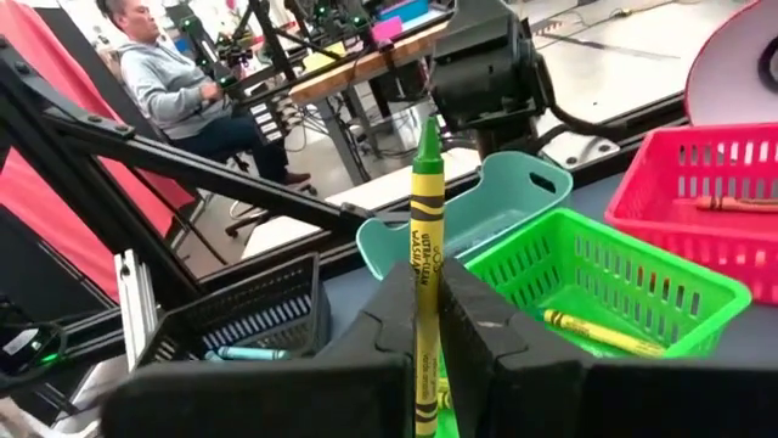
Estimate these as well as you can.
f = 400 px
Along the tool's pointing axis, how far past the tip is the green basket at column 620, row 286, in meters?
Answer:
0.103
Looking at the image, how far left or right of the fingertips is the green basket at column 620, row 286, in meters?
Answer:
0.123 to the right
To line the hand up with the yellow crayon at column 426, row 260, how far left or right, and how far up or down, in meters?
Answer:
0.001 to the left and 0.011 up
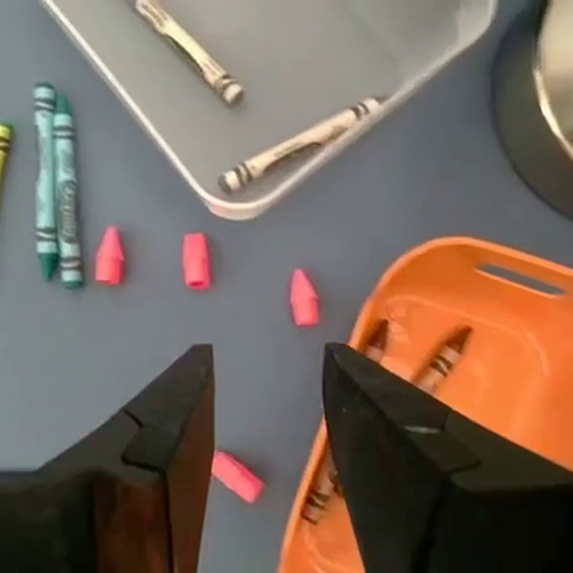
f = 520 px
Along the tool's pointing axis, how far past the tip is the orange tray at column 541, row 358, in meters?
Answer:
0.103
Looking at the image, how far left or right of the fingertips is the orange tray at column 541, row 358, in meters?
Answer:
0.127 to the right
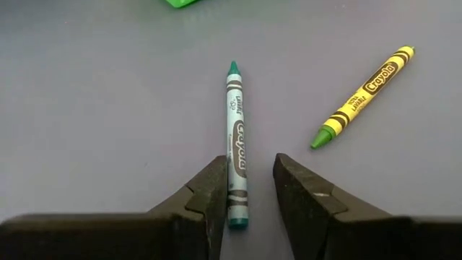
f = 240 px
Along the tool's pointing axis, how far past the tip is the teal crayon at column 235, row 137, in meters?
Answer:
0.007
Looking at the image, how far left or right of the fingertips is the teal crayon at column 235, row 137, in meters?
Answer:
0.008 to the left
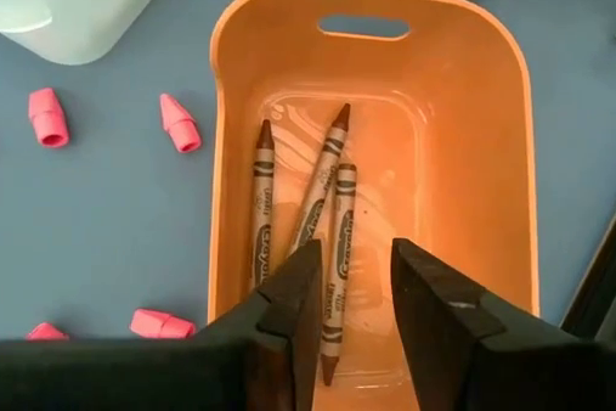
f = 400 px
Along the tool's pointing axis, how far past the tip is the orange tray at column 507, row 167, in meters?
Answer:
0.035
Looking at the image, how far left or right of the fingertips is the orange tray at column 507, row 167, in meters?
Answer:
0.053 to the right
